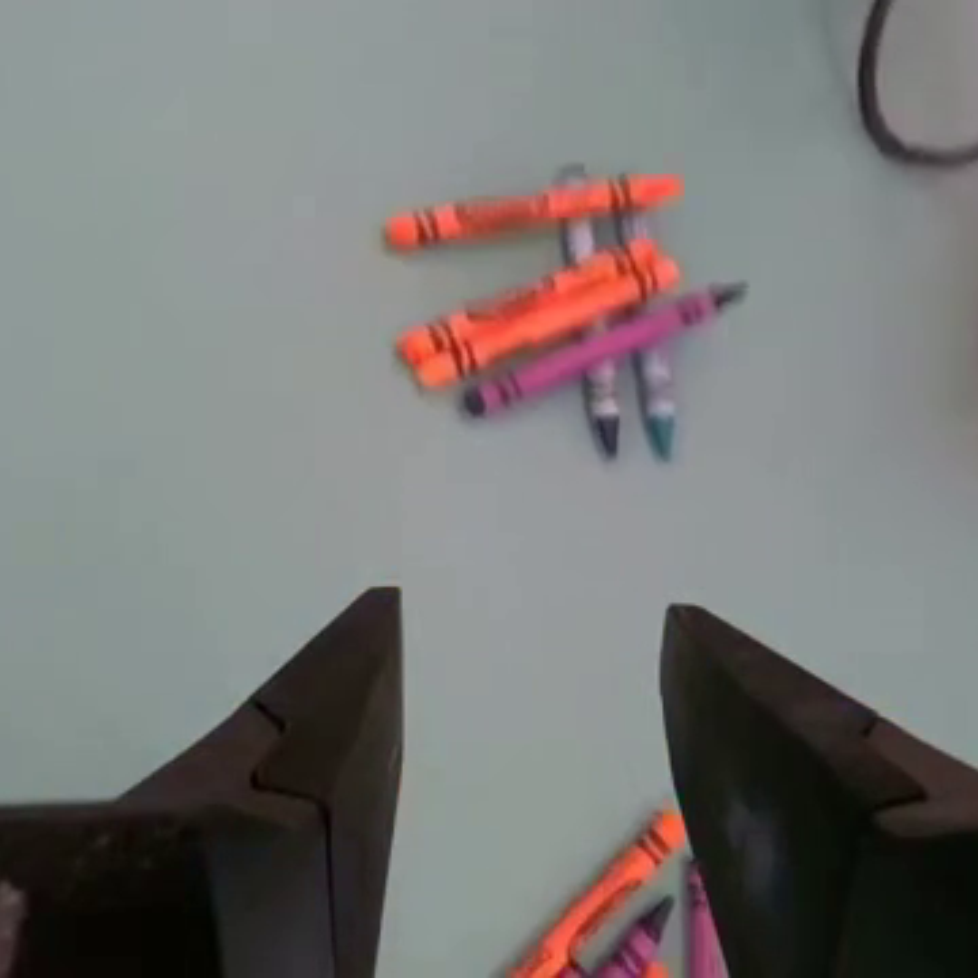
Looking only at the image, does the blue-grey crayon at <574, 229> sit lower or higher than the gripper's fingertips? higher
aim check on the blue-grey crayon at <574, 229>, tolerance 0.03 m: no
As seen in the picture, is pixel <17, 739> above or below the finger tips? below
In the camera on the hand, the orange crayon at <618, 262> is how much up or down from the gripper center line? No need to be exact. 0.03 m up
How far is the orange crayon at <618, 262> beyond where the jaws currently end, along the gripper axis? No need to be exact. 0.18 m
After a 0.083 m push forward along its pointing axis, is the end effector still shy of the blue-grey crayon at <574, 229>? yes
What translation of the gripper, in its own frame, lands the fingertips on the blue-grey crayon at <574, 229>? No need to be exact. 0.03 m to the right, then 0.04 m up, then 0.19 m forward
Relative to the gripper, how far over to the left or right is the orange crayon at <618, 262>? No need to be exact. 0.04 m to the right
